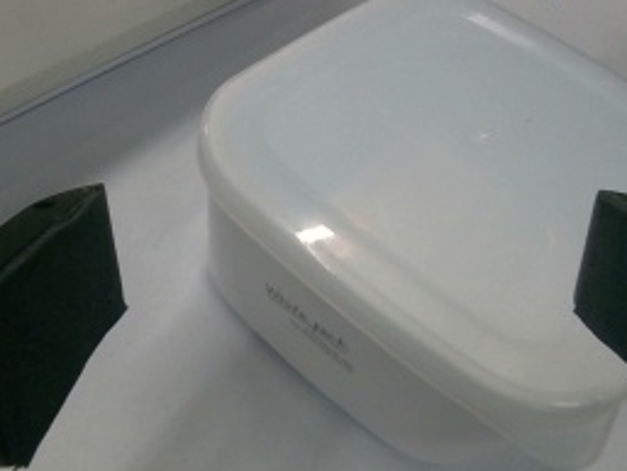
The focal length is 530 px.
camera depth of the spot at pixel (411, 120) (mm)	143
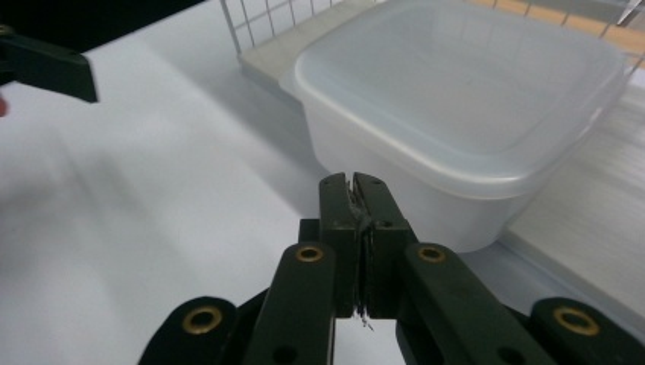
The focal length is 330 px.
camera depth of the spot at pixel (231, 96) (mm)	288
